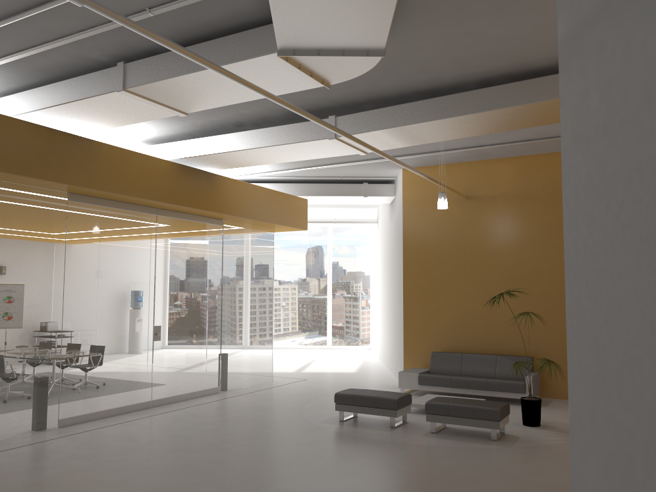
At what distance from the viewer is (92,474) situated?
5967 mm

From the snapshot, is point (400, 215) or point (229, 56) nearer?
point (229, 56)

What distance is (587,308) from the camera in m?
3.71

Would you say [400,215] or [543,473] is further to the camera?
[400,215]

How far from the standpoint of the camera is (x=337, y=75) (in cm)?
605

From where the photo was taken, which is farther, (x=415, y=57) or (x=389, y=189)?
(x=389, y=189)

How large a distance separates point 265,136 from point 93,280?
3.33m

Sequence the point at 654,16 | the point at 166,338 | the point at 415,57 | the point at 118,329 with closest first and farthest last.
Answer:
the point at 654,16 → the point at 415,57 → the point at 118,329 → the point at 166,338

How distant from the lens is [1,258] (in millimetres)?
7424

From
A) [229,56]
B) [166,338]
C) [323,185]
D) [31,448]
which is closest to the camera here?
[229,56]

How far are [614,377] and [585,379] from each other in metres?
0.38

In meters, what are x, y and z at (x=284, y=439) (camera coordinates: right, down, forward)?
(-0.55, 2.47, 7.45)

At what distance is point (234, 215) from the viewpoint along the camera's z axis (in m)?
10.8

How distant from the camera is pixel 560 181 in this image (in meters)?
10.7

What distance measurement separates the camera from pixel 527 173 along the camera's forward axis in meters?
11.0

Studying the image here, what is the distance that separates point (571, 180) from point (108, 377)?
7.34m

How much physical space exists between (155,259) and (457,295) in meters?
5.76

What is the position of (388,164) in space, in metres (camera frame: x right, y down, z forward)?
(1.24, -1.66, 11.88)

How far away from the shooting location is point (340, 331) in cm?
2002

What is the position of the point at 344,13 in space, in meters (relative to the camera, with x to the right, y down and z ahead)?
(0.14, -1.88, 4.72)

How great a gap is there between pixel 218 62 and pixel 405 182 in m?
6.99

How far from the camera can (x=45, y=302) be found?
7927 millimetres

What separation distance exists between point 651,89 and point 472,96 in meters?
4.29
